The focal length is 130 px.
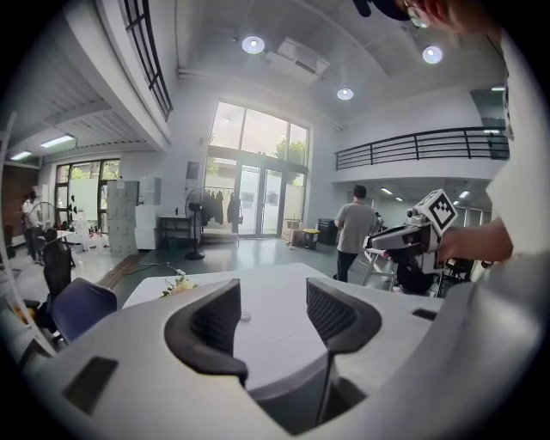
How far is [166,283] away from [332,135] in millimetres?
6857

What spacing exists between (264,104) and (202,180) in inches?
130.35

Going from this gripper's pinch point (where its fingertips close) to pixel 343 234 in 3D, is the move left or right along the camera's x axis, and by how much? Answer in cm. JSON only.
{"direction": "right", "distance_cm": 92.0}

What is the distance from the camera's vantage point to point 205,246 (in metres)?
3.128

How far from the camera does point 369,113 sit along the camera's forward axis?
3.494 metres

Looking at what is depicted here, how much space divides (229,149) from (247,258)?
10.402 ft

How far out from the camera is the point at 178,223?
2846mm

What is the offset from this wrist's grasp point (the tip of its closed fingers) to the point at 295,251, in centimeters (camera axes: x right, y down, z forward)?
(59.0, 88.4, 340.5)

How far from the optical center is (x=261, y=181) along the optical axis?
418.2cm

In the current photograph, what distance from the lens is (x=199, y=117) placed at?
9.162 feet

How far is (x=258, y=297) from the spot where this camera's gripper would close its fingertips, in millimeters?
613

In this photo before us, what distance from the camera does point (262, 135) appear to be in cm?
397.7

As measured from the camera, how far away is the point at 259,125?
3885 mm

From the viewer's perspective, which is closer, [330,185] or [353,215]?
[353,215]

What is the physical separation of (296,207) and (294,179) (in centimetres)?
107.6

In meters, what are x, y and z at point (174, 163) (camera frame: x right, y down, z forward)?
(-2.554, -1.389, 2.708)

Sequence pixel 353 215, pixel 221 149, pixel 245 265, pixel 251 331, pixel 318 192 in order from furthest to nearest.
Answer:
pixel 318 192 > pixel 221 149 > pixel 245 265 > pixel 353 215 > pixel 251 331

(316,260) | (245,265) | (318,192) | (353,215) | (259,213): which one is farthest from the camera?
(318,192)

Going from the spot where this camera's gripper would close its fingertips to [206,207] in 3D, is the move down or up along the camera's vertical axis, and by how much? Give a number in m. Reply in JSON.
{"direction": "up", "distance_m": 0.314}

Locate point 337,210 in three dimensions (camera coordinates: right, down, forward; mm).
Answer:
(2904, -348, 5572)

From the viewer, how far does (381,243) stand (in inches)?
8.77

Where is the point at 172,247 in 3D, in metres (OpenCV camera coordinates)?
(-2.401, 0.718, 2.580)

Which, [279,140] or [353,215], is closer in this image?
[353,215]

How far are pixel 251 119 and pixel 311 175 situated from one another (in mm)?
2970

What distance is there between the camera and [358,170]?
4134 mm

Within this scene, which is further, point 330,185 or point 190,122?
point 330,185

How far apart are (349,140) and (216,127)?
5.018 meters
